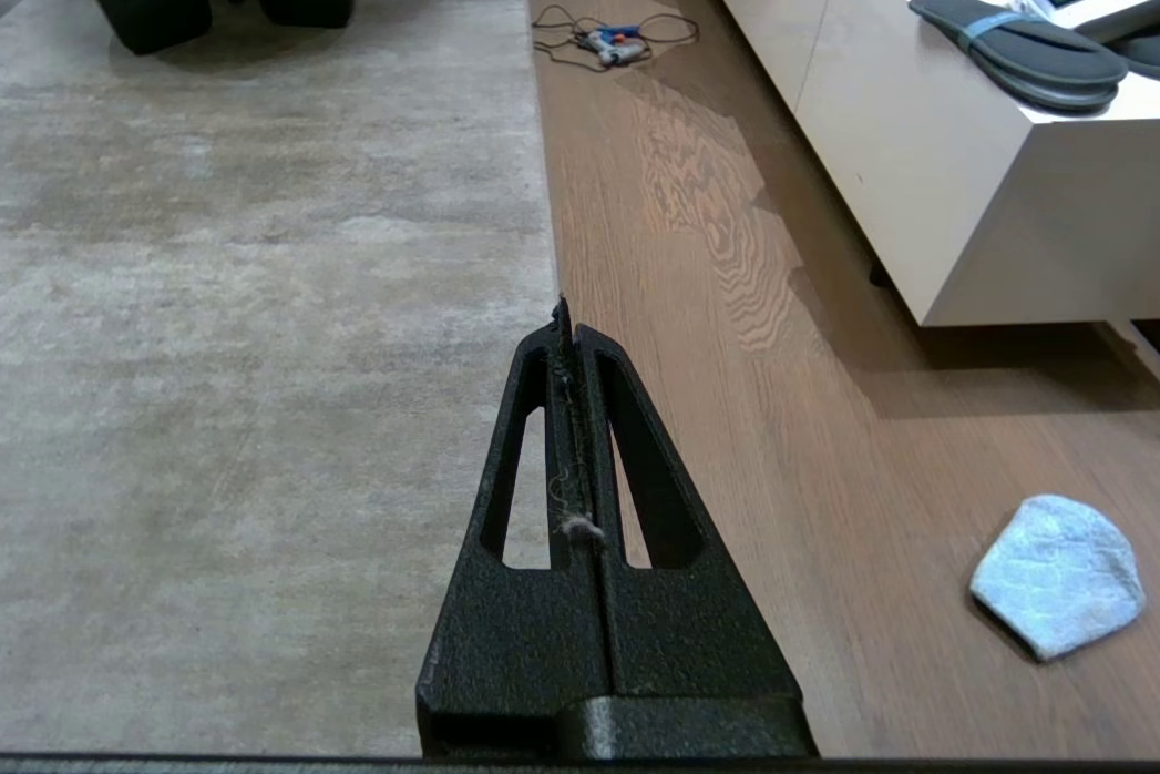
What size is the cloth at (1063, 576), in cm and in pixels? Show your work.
Physical size ≈ 16.9 cm
Endpoints: (1012, 631), (1114, 523)
Size in pixels = sqrt((1114 - 1012)^2 + (631 - 523)^2) = 149 px
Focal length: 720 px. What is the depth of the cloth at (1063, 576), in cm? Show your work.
Depth = focal length * physical size / size in pixels = 720 * 16.9 / 149 = 81.7 cm
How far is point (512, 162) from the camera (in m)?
1.414
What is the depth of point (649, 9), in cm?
191.4
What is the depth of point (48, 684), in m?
0.760
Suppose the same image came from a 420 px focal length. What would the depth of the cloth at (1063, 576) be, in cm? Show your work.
Depth = focal length * physical size / size in pixels = 420 * 16.9 / 149 = 47.6 cm
